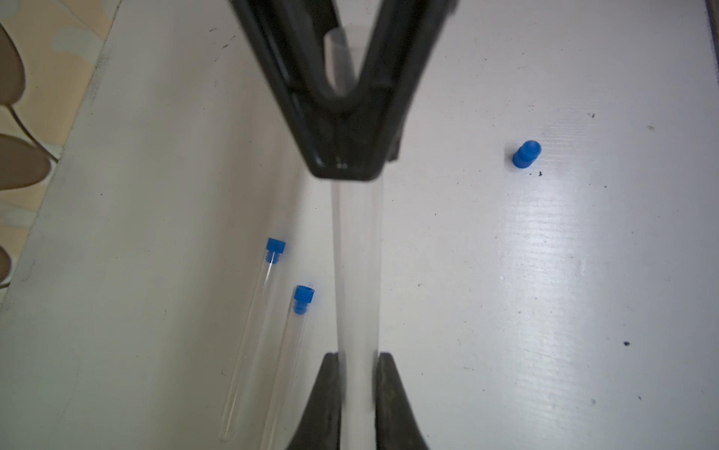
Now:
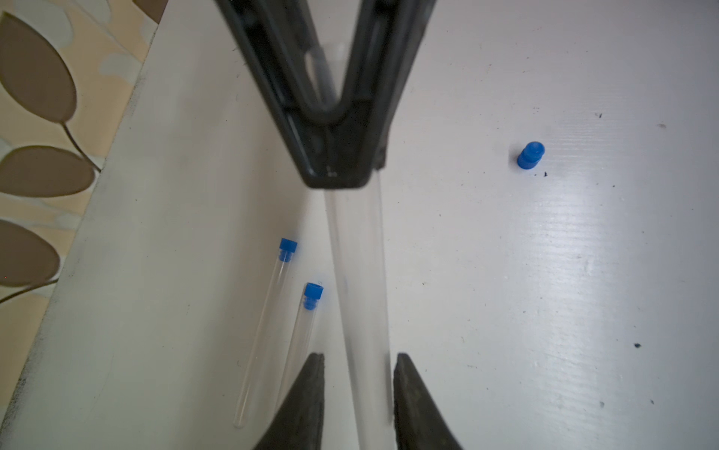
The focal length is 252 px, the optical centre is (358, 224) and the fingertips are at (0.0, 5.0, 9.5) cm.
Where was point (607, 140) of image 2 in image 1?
[599, 141]
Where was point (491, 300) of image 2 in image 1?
[487, 301]
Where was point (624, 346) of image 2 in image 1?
[614, 344]
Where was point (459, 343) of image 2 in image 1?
[455, 345]
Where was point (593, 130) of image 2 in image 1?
[586, 130]
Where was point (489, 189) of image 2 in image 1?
[485, 188]
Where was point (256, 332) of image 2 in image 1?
[242, 338]
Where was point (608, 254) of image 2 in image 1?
[599, 254]
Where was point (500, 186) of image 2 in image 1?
[496, 185]
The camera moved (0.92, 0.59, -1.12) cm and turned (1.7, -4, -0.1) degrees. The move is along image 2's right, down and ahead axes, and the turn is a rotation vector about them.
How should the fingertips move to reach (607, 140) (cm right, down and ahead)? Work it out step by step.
Match in image 1: (599, 141)
Lens distortion: small
With the camera's turn undone = (599, 141) rotated by (-1.7, 4, 0.1) degrees = (633, 144)
Disparity in x = 633 − 607 = 26 px
Pixels from centre = 633 − 358 = 275 px
Depth = (focal length × move right − pixels from centre × move ahead) / disparity = (252 × 0.92 − 275 × (-1.12)) / 26 = (231.84 − (-308)) / 26 = 539.84 / 26 = 20.8 cm
Right of the camera ≈ 20.7 cm
Down from the camera ≈ -6.5 cm
From the fingertips = (right, down, depth) − fingertips = (20.7, -6.5, 20.8) − (0.0, 5.0, 9.5) = (20.7, -11.5, 11.3) cm
Between the fingers? no
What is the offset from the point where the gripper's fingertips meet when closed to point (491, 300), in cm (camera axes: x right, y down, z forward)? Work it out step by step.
Match in image 1: (487, 301)
Lens distortion: small
With the camera's turn undone = (487, 301) rotated by (-1.7, 4, 0.1) degrees = (511, 313)
Disparity in x = 511 − 491 = 20 px
Pixels from centre = 511 − 358 = 153 px
Depth = (focal length × move right − pixels from centre × move ahead) / disparity = (252 × 0.92 − 153 × (-1.12)) / 20 = (231.84 − (-171.36)) / 20 = 403.2 / 20 = 20.2 cm
Right of the camera ≈ 10.7 cm
Down from the camera ≈ 5.7 cm
From the fingertips = (right, down, depth) − fingertips = (10.7, 5.7, 20.2) − (0.0, 5.0, 9.5) = (10.7, 0.7, 10.7) cm
Between the fingers? no
